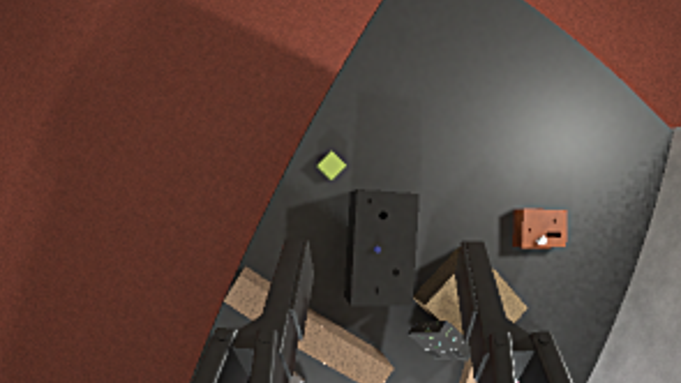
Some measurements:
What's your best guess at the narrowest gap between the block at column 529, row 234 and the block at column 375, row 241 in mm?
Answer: 184
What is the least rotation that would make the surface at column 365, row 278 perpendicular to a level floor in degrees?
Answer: 90
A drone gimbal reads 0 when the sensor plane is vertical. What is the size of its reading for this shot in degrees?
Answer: 82
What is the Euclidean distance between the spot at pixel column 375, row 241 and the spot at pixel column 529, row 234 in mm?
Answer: 258
